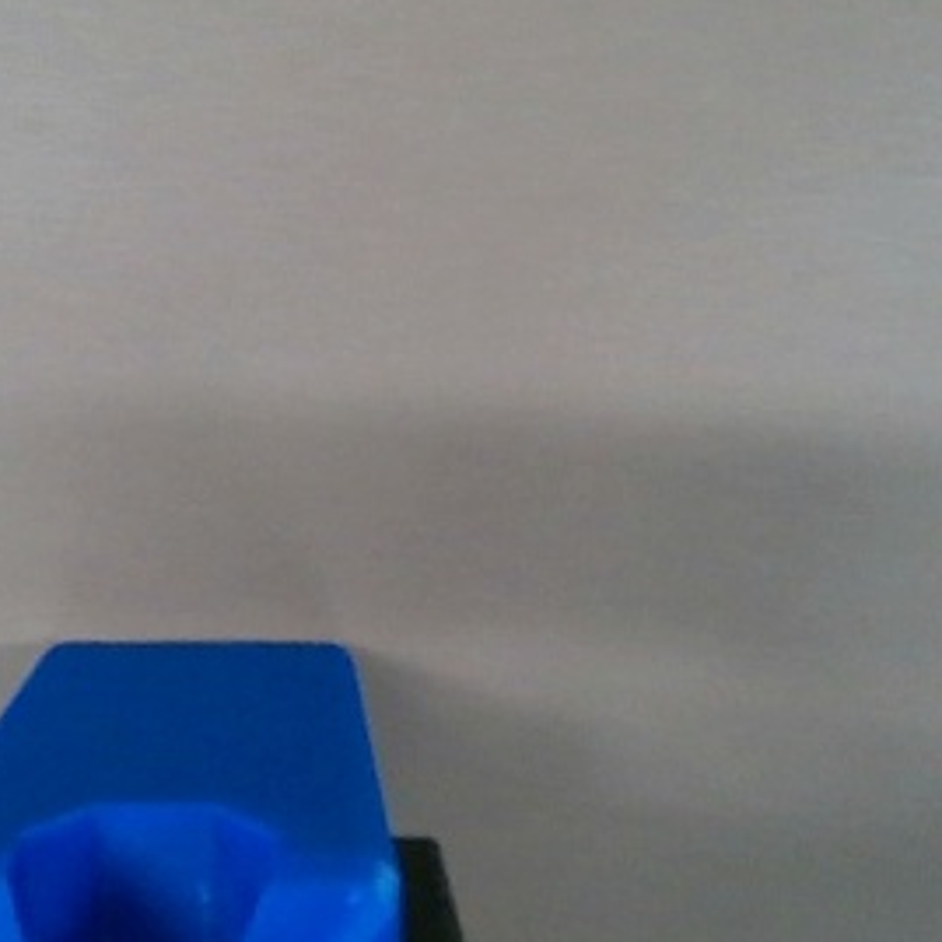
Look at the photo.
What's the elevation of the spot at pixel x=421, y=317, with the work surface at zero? 0 mm
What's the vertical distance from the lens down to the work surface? 198 mm
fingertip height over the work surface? 47 mm
